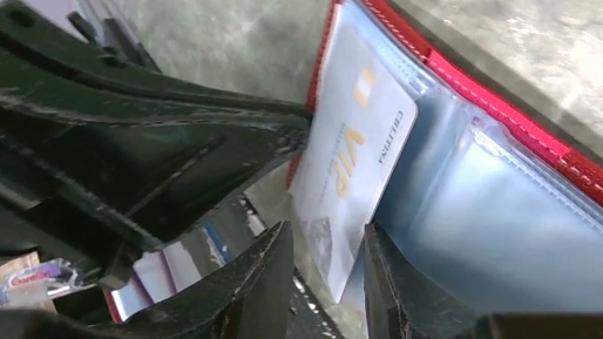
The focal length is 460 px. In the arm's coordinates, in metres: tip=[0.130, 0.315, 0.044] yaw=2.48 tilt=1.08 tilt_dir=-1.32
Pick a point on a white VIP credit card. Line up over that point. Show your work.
White VIP credit card: at (365, 114)
Spot straight below the gripper: (357, 224)
Gap right in the image ~ 0.003 m
Gap up in the image ~ 0.037 m
Image right, in the arm's axes = (cos(yaw), sin(yaw)) = (cos(2.48), sin(2.48)) = (-0.789, 0.614)
Image up, in the arm's axes = (-sin(yaw), cos(yaw)) = (-0.614, -0.789)
Move = gap right * image right + gap up * image up = 0.003 * (-0.789, 0.614) + 0.037 * (-0.614, -0.789) = (-0.025, -0.027) m
New position = tip + move = (0.130, 0.315) + (-0.025, -0.027) = (0.105, 0.288) m
Distance to move = sqrt((-0.025)**2 + (-0.027)**2) = 0.037 m
Lined up before the move (within 0.02 m)? 0.037 >= 0.02, so no
